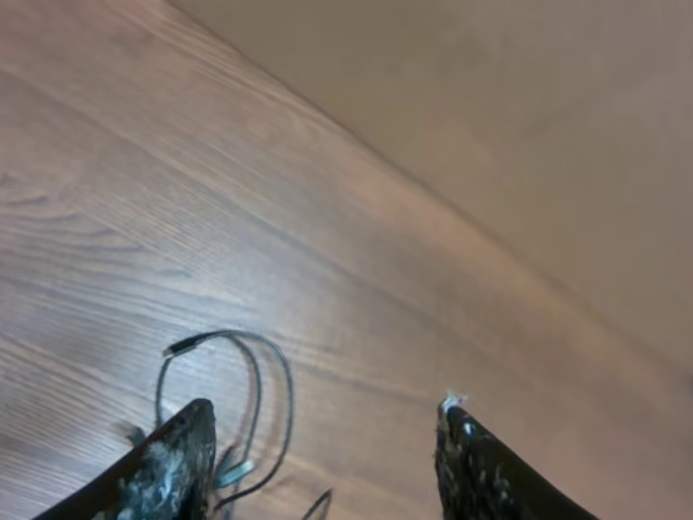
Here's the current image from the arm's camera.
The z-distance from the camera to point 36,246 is 40.9 cm.
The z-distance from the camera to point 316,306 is 53.5 cm.
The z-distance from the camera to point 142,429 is 42.6 cm.
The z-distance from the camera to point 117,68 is 46.9 cm.
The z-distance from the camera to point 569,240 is 63.5 cm.
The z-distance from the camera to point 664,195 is 50.2 cm.
